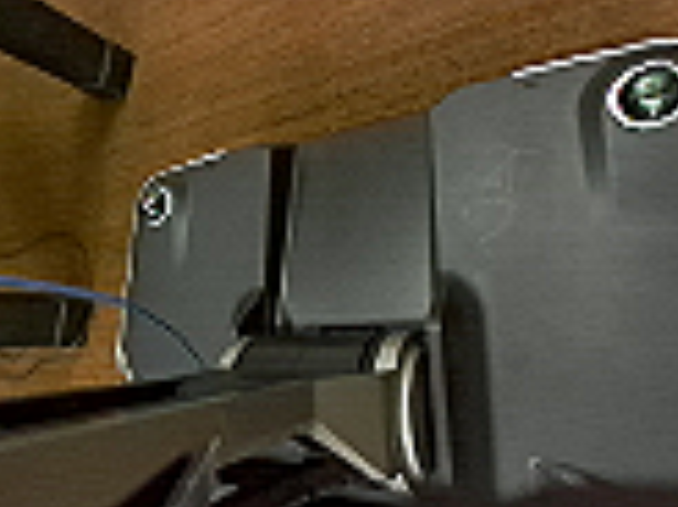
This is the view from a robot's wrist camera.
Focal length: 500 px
Along the camera's viewing axis, pixel (542, 201) is four hundred forty-three millimetres out.
When pixel (482, 250) and pixel (195, 482) are compared by distance to the camera, the closer is pixel (195, 482).
From the viewpoint of this photo, pixel (157, 35) is one thousand forty-seven millimetres away.
Measured from the camera, pixel (157, 460) is one hundred eighty-six millimetres away.
The depth of pixel (190, 349) is five hundred seventy-nine millimetres.
